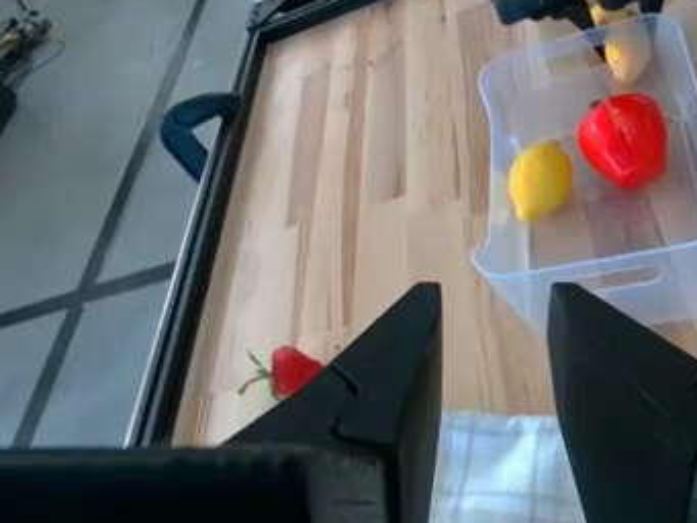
- To set a cup down right next to the lemon at (544, 168), which side of the image should it go on, right or left?
- right
- If I widen the canvas only on the side opposite where the glossy red fruit at (620, 127) lies relative to the gripper, do I extend the right or left edge?
- left
- Would tapping the lemon at (544, 168) from the right move it closer to the middle of the image?
- yes
